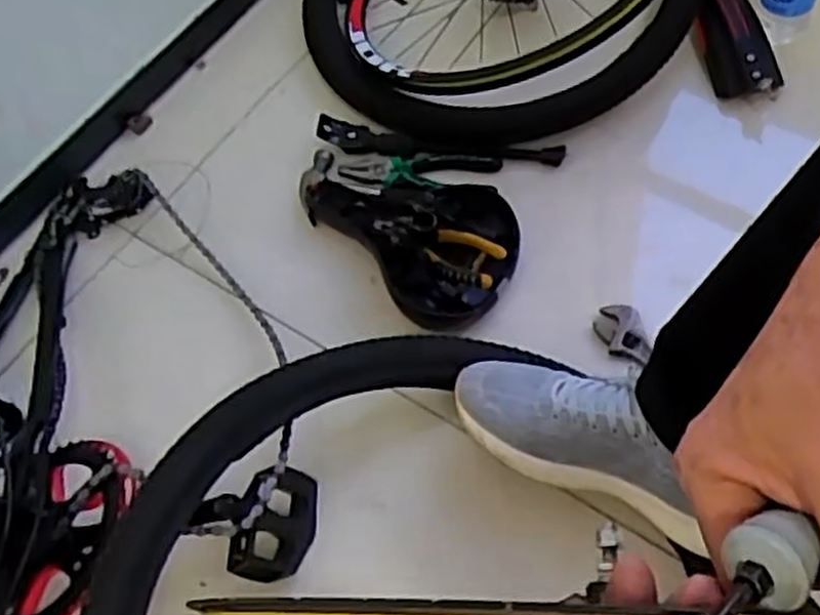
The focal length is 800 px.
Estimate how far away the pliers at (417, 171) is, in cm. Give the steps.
Opposite edges: (334, 168), (501, 168)
Physical size across the view: about 19.2 cm
Apparent size = 501 - 334 = 167 px
Depth = focal length * physical size / apparent size = 800 * 19.2 / 167 = 92.0 cm
